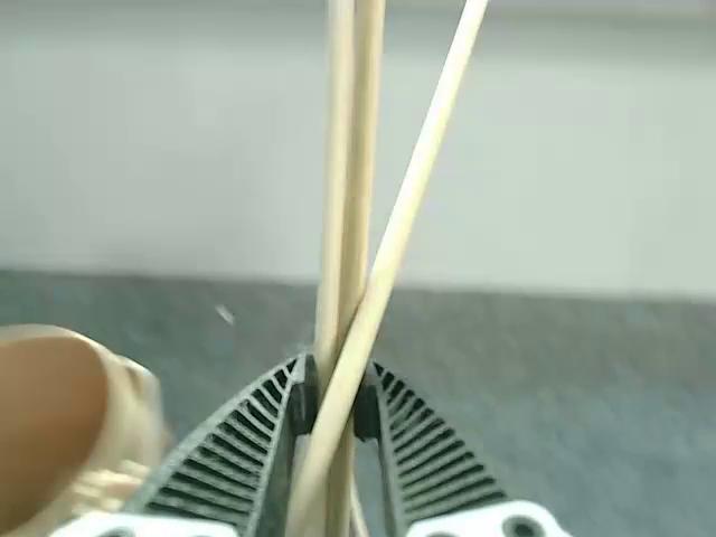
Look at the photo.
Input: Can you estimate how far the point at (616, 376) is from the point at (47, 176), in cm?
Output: About 48.1 cm apart.
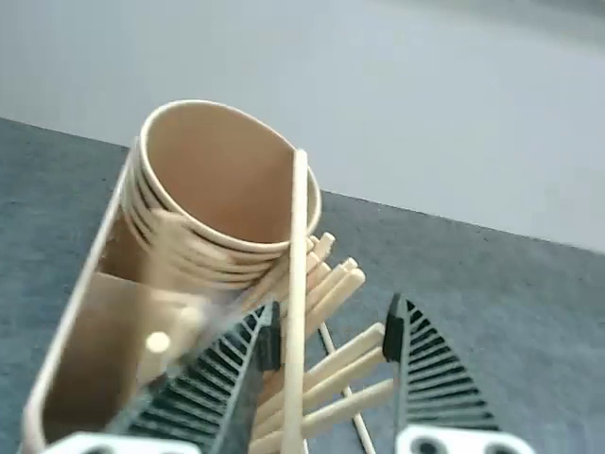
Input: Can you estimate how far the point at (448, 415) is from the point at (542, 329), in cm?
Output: About 33.3 cm apart.
